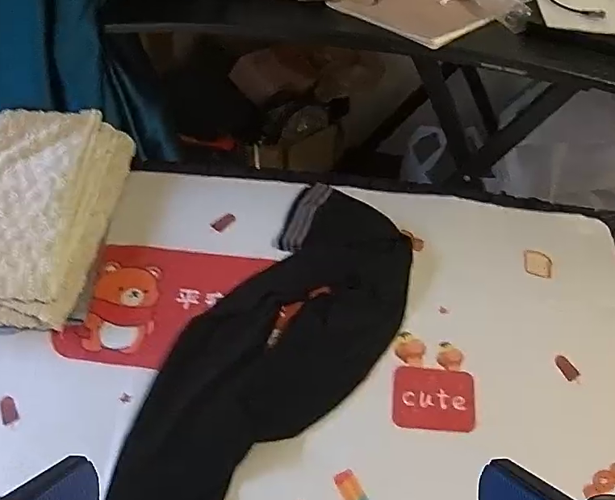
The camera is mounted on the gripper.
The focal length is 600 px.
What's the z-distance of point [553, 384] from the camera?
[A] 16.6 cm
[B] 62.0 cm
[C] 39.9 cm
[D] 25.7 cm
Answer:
B
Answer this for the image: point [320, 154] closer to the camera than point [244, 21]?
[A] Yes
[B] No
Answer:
B
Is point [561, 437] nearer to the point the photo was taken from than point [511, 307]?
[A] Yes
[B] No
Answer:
A
